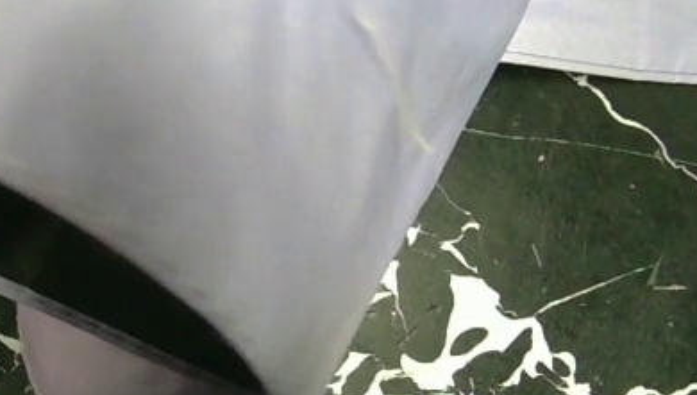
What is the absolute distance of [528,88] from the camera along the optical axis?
18.7 cm

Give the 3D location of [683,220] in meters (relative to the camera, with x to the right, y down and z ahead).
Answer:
(0.078, 0.006, 0.205)

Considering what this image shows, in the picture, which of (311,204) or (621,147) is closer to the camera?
(311,204)

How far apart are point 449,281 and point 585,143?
46mm

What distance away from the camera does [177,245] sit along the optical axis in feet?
0.277

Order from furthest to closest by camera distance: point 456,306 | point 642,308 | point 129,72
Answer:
point 642,308
point 456,306
point 129,72

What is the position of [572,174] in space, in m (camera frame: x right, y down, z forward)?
(0.049, -0.005, 0.192)

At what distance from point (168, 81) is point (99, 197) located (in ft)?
0.048

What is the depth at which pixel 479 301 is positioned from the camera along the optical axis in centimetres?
18.1

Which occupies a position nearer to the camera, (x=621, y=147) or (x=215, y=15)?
(x=215, y=15)

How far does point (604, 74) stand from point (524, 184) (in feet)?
0.107

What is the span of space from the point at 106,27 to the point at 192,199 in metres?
0.020

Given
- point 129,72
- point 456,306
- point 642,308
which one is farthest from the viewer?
point 642,308

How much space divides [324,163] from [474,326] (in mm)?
96

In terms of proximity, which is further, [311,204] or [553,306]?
[553,306]

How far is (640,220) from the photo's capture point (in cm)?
20.0

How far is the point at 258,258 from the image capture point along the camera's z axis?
0.091 metres

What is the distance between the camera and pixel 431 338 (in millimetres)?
176

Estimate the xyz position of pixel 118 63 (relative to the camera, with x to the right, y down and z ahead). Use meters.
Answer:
(-0.024, -0.014, 0.079)

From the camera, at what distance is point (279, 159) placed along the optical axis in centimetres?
9.1

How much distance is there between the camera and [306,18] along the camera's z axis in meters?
0.091

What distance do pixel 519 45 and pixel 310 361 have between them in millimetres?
109

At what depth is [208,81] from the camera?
0.278 ft
